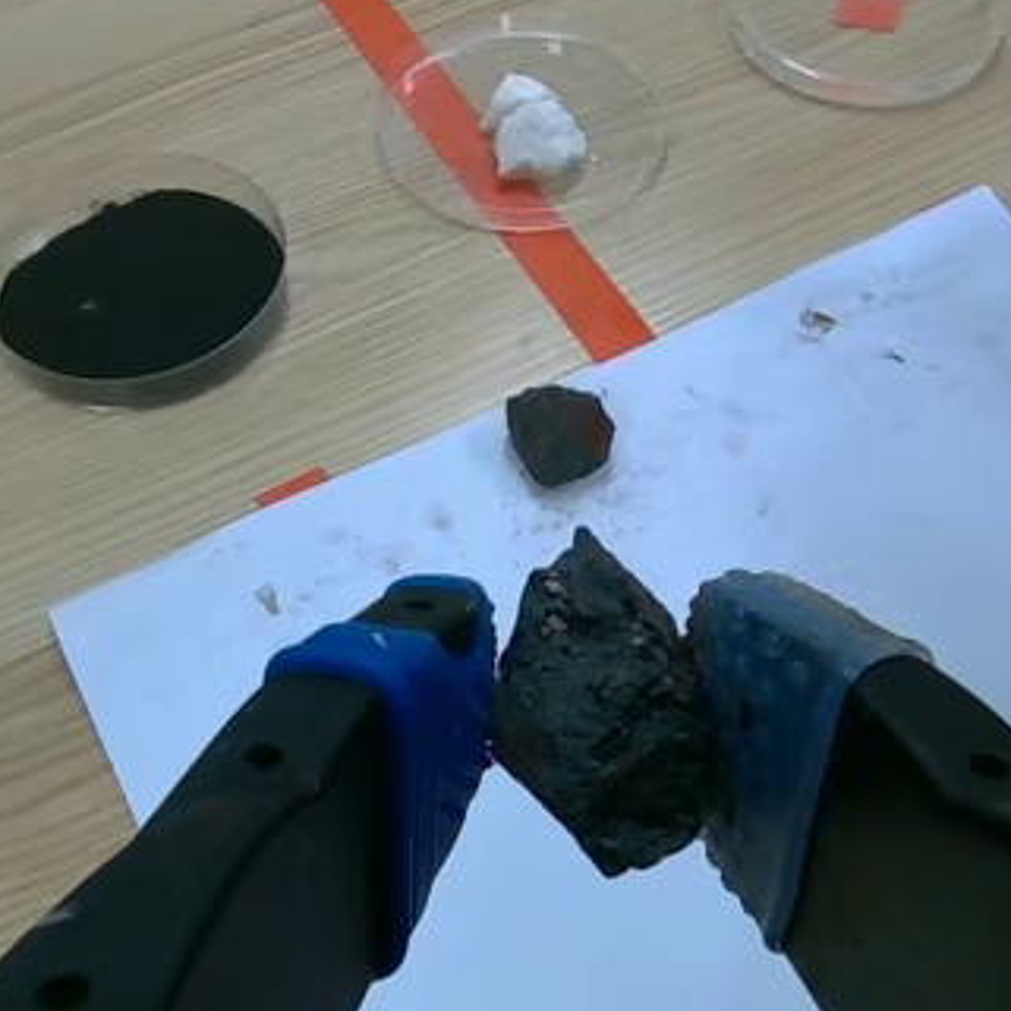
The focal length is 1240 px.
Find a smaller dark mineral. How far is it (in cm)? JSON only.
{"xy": [559, 429], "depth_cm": 31.6}
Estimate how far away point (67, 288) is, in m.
0.36
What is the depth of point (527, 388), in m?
0.32
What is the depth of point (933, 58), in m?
0.40
